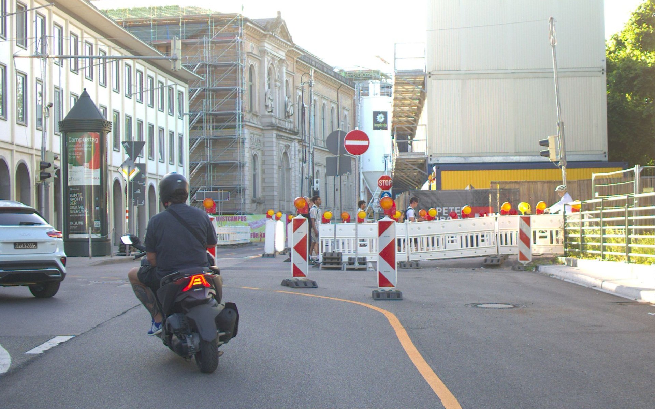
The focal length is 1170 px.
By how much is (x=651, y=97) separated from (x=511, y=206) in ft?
55.7

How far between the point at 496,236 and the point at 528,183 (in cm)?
456

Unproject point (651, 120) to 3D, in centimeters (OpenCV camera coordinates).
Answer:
(1260, -306, 4517)

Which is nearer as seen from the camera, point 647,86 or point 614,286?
point 614,286

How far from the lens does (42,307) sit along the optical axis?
52.8ft

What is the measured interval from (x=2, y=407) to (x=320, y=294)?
10.3 m

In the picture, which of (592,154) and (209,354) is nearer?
(209,354)

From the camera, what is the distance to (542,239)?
90.9 ft

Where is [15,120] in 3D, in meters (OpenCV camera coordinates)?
(-12.24, -3.13, 46.21)

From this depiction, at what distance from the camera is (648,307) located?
16.2 metres

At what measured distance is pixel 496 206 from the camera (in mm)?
32145

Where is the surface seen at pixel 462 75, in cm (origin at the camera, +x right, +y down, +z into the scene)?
(466, -421, 3977)

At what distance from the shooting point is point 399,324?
13902mm

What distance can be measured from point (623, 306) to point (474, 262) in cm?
1153

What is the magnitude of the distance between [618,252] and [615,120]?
16484 mm

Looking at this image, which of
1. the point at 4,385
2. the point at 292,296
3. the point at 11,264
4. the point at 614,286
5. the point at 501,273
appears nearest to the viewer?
the point at 4,385

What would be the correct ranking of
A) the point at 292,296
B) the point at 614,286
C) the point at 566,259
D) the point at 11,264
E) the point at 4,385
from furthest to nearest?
1. the point at 566,259
2. the point at 614,286
3. the point at 292,296
4. the point at 11,264
5. the point at 4,385

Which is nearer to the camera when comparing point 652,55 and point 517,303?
point 517,303

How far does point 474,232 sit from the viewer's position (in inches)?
1101

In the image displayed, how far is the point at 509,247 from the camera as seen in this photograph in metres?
27.9

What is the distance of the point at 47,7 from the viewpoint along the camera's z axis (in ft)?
166

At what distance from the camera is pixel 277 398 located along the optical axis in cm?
873

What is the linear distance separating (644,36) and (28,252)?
3389cm
